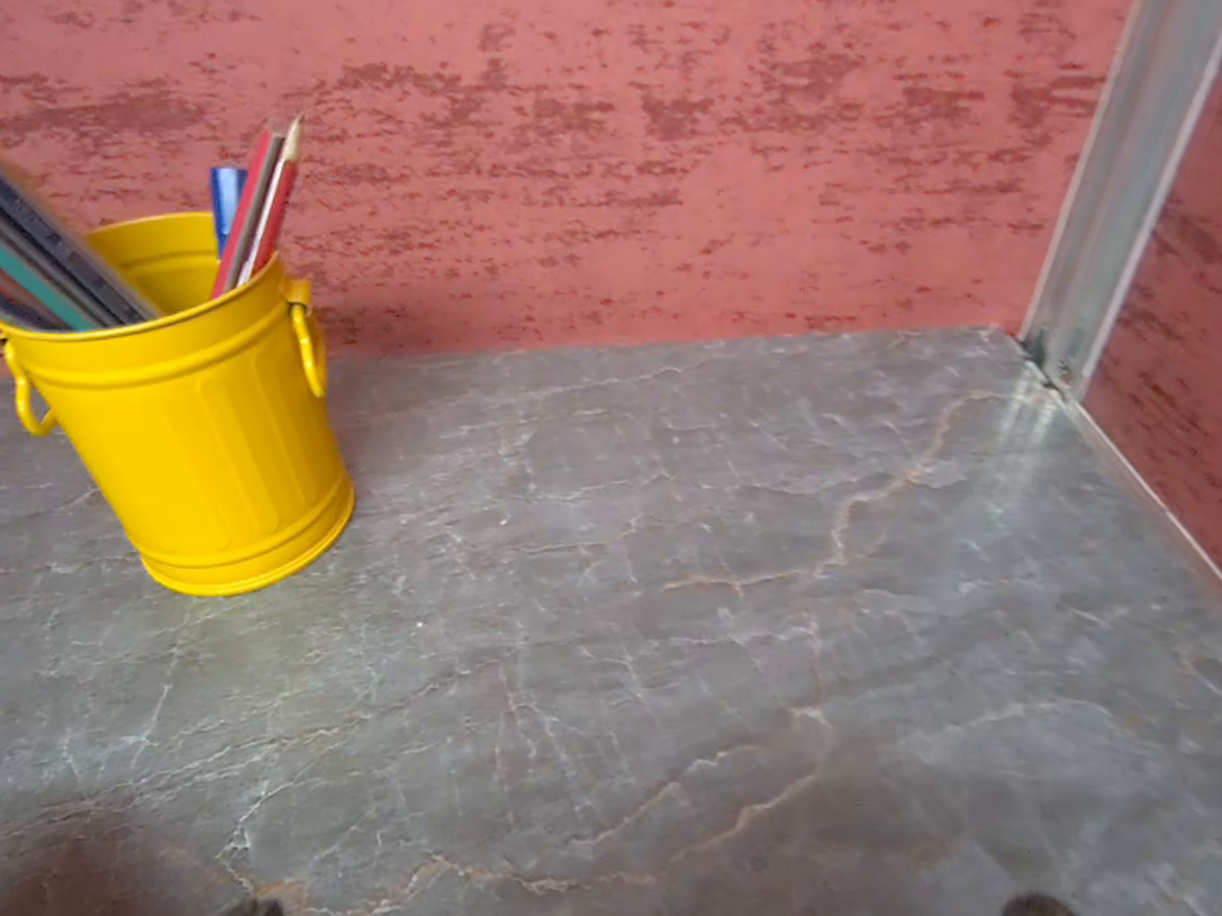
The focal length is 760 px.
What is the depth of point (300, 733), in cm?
27.2
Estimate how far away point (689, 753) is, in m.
0.262
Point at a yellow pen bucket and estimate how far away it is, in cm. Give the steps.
Pixel: (190, 414)
Edge pixels: (99, 486), (311, 304)
Span in pixels = √((311 - 99)² + (486 - 304)²) = 279 px
Actual span ≈ 10.0 cm
Distance from the camera = focal length · actual span / span in pixels = 760 · 10.0 / 279 = 27.2 cm
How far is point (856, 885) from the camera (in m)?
0.229
